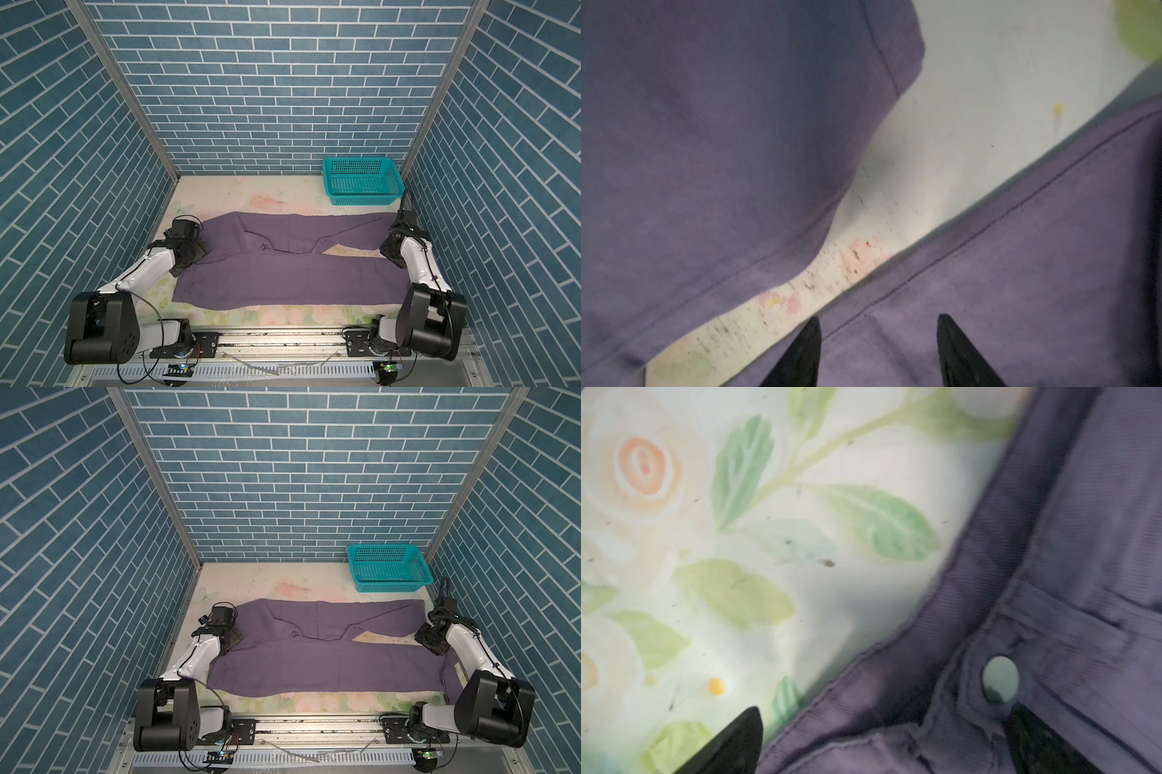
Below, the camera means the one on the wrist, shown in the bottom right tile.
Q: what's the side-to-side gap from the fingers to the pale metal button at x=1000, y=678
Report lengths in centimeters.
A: 5.0cm right
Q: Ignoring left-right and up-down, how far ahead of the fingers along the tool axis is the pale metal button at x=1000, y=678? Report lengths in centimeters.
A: 1.2cm
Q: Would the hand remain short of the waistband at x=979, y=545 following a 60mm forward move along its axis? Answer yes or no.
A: No
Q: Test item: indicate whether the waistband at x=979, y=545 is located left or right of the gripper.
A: Right
